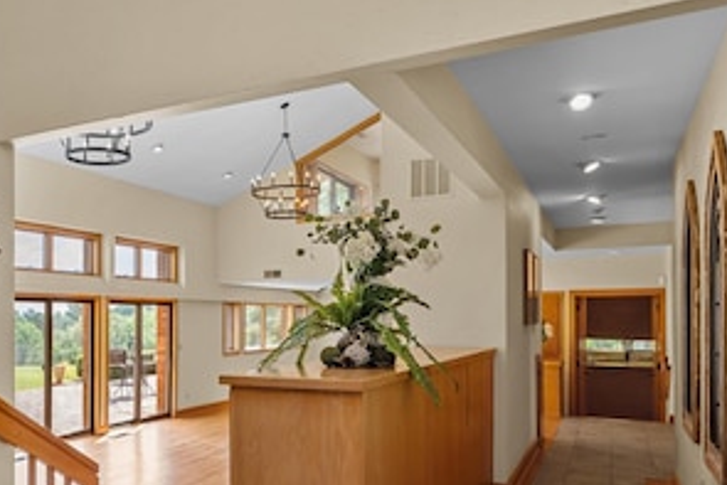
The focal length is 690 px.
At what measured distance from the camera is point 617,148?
589 cm

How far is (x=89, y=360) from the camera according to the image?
892cm

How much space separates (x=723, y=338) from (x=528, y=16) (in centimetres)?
181

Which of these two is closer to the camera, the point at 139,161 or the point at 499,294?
the point at 499,294

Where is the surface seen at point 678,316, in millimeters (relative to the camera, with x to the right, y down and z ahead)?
(2221, 588, 5722)

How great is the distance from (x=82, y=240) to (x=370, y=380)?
24.7 ft

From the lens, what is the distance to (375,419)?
2.42m

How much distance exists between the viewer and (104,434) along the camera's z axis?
8884 mm

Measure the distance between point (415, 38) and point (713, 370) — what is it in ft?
8.06

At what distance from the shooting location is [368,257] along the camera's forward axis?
2920mm

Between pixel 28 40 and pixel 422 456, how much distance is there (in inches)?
101

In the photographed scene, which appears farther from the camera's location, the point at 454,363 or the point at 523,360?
the point at 523,360

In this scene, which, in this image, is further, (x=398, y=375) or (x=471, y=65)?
(x=471, y=65)

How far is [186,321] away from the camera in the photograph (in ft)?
36.4

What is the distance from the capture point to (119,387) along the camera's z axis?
9.54 metres

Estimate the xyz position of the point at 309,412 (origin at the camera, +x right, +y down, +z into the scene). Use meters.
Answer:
(-0.19, 0.59, 2.35)

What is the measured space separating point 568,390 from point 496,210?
6827 mm

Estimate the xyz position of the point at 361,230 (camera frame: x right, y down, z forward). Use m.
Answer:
(-0.03, -0.04, 2.97)

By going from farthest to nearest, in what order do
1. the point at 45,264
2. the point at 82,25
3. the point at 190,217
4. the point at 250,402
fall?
the point at 190,217 → the point at 45,264 → the point at 82,25 → the point at 250,402

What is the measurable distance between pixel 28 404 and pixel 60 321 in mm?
1172

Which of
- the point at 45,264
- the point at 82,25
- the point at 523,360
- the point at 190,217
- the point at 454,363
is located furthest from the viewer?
the point at 190,217

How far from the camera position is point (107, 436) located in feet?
28.8

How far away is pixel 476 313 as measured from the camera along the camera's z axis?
5618 mm
